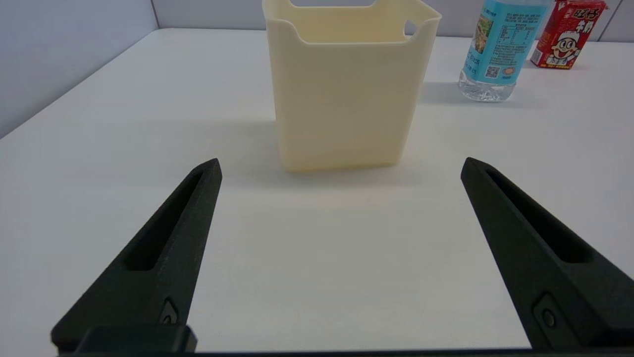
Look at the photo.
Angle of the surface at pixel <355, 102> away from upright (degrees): 4
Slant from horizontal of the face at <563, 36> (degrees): 87
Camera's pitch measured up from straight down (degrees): 50
